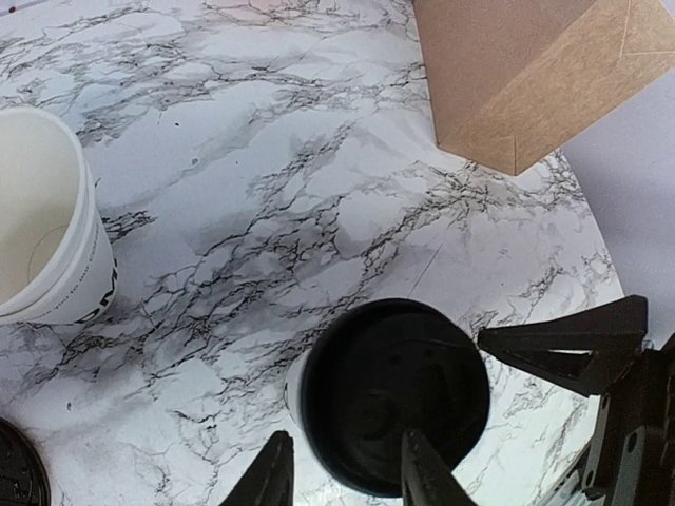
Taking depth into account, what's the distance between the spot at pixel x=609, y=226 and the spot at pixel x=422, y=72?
386 millimetres
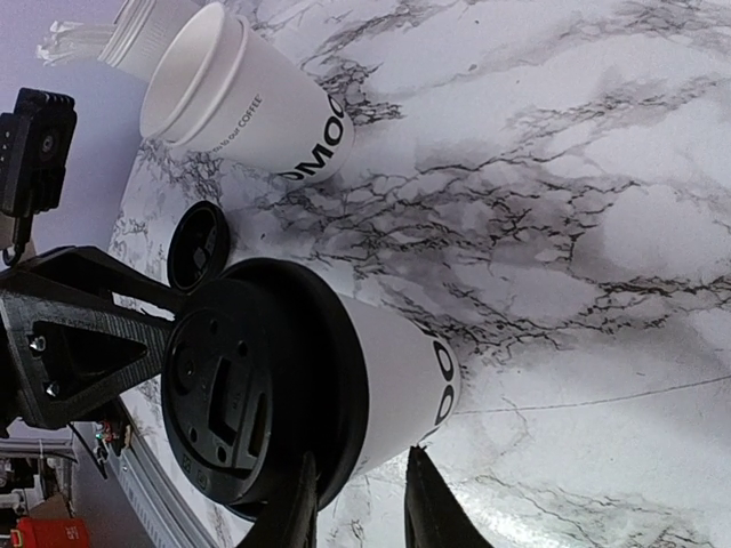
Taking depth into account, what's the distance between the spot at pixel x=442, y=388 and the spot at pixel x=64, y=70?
746 millimetres
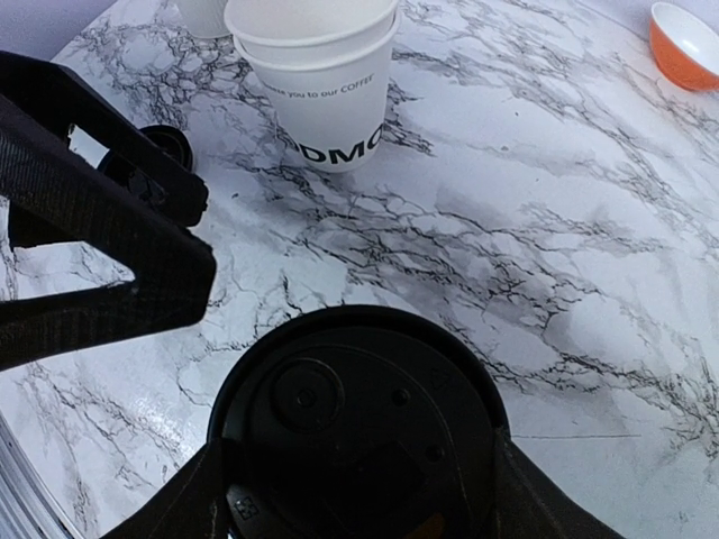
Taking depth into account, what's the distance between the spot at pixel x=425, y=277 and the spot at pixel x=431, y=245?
22 millimetres
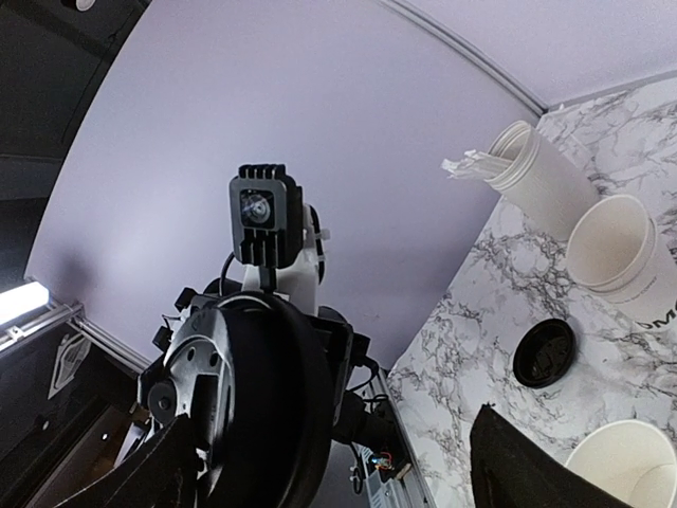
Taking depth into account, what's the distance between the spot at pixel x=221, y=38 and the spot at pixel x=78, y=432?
5698 millimetres
